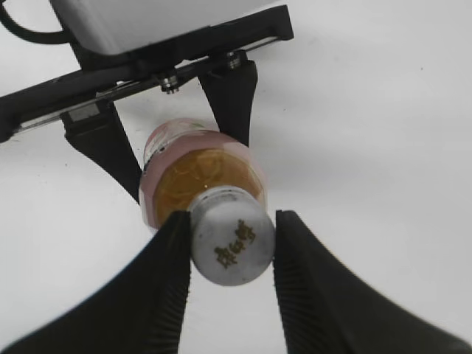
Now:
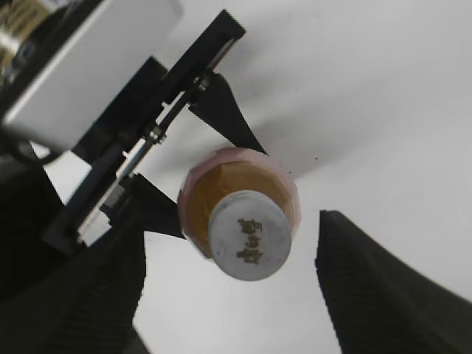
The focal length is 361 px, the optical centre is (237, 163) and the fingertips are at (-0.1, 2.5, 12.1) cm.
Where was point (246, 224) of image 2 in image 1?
[243, 228]
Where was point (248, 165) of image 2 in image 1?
[242, 162]
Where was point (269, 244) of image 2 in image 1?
[247, 259]
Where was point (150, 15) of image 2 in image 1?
out of view
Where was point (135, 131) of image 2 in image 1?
[152, 69]
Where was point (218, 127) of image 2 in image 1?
[215, 107]
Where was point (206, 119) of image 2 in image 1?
[209, 93]
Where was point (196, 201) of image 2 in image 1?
[176, 174]
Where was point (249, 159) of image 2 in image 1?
[245, 157]
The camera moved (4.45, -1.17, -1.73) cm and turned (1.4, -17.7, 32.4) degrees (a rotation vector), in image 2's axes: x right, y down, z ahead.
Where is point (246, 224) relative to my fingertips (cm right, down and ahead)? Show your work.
Match in image 1: (243, 228)
Lens distortion: small
Corrected for the turn = (243, 228) rotated by (-1.4, 17.7, -32.4) degrees = (393, 195)
Parallax in x = 393 − 246 = 147 px
Pixels from centre = 393 − 237 = 156 px
Depth = (focal length × move right − pixels from centre × move ahead) / parallax = (361 × 4.45 − 156 × (-1.73)) / 147 = (1606.45 − (-269.88)) / 147 = 1876.33 / 147 = 12.8 cm
Right of the camera = (x − centre x) × depth / focal length = (246 − 237) × 12.8 / 361 = 0.3 cm
Down from the camera = (y − centre y) × depth / focal length = (224 − 163) × 12.8 / 361 = 2.2 cm
From the fingertips = (right, down, depth) − fingertips = (0.3, 2.2, 12.8) − (-0.1, 2.5, 12.1) = (0.4, -0.3, 0.7) cm
Would closing now pinch that exact spot? maybe
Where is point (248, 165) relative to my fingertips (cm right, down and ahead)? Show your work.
Match in image 1: (242, 162)
Lens distortion: small
Corrected for the turn = (242, 162) rotated by (-1.4, 17.7, -32.4) degrees = (353, 136)
Parallax in x = 353 − 248 = 105 px
Pixels from centre = 353 − 237 = 116 px
Depth = (focal length × move right − pixels from centre × move ahead) / parallax = (361 × 4.45 − 116 × (-1.73)) / 105 = (1606.45 − (-200.68)) / 105 = 1807.13 / 105 = 17.2 cm
Right of the camera = (x − centre x) × depth / focal length = (248 − 237) × 17.2 / 361 = 0.5 cm
Down from the camera = (y − centre y) × depth / focal length = (165 − 163) × 17.2 / 361 = 0.1 cm
From the fingertips = (right, down, depth) − fingertips = (0.5, 0.1, 17.2) − (-0.1, 2.5, 12.1) = (0.6, -2.4, 5.1) cm
Would closing now pinch that exact spot? no
